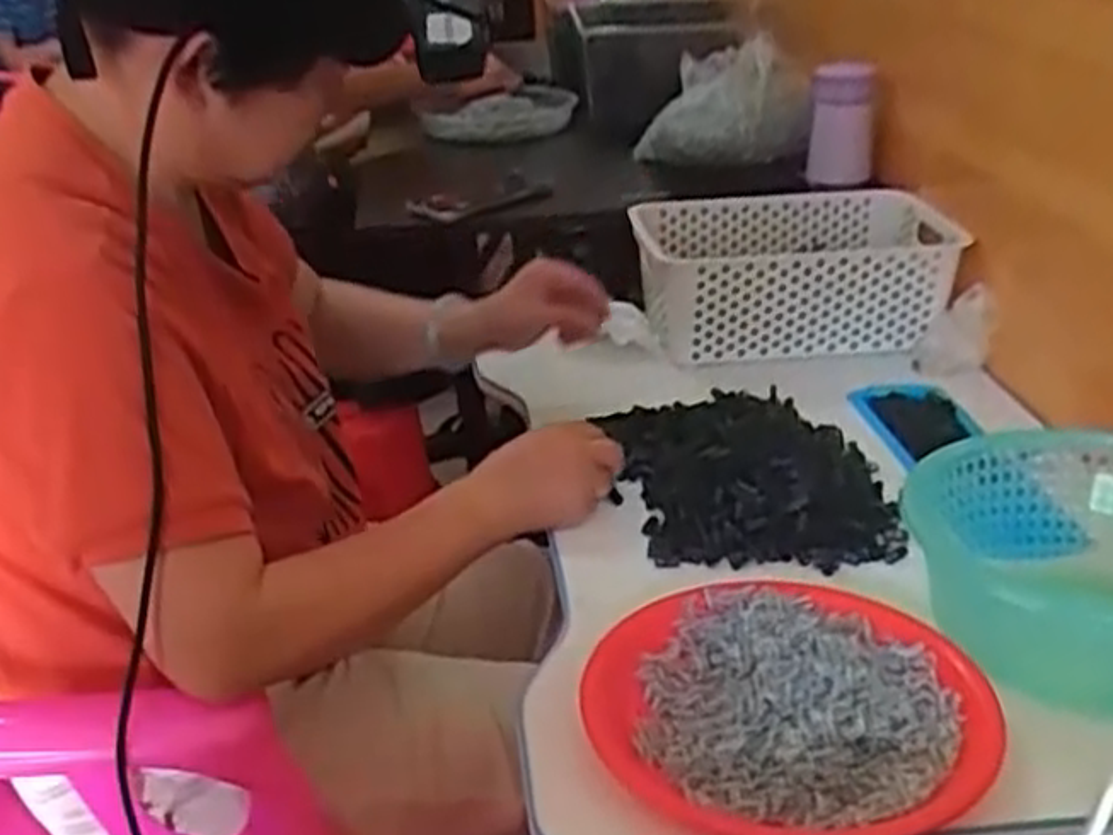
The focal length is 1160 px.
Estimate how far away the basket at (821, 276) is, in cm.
117.4
